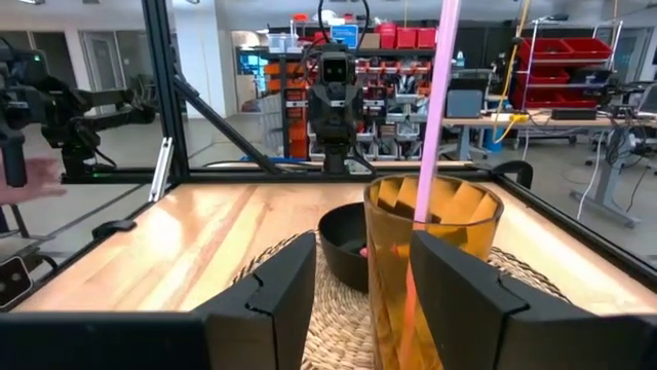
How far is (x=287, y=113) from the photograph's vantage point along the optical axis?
2.744 meters

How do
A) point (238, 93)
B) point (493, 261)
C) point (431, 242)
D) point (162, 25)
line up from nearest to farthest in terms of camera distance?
point (431, 242) → point (493, 261) → point (162, 25) → point (238, 93)

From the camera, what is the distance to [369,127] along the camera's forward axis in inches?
93.32

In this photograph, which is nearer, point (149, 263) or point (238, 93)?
point (149, 263)

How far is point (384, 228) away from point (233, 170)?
67.7 cm

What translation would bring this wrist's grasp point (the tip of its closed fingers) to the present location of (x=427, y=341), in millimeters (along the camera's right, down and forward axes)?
(46, 71, 82)

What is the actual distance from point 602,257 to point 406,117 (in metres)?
1.896

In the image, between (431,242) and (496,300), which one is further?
(431,242)

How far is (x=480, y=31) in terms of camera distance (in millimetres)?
4361

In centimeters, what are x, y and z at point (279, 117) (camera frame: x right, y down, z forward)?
(-42.7, -58.5, 280.2)

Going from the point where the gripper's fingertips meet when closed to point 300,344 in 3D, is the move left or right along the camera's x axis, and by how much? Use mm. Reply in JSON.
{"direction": "left", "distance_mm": 18}

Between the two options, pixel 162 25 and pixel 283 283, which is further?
pixel 162 25

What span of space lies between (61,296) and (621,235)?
3.032m

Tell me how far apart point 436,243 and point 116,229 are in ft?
1.945

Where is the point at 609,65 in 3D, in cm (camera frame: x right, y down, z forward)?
(362.9, -158.0, 426.2)

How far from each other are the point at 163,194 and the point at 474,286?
29.46 inches

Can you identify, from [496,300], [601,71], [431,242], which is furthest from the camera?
[601,71]

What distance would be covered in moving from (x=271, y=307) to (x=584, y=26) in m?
5.951

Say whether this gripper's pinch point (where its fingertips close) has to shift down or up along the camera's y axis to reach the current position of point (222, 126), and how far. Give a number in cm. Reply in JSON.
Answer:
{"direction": "up", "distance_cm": 15.1}

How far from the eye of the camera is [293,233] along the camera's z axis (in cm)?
52.9

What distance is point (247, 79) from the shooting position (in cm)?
530.5

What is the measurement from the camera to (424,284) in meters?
0.092

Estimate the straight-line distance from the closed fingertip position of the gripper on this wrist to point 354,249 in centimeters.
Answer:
35.8

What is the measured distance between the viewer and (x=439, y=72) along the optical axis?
0.152 metres

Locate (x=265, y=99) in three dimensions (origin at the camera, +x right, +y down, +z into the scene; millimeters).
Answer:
(-552, -746, 2817)

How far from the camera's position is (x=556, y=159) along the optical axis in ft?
13.637

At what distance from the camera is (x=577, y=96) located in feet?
14.035
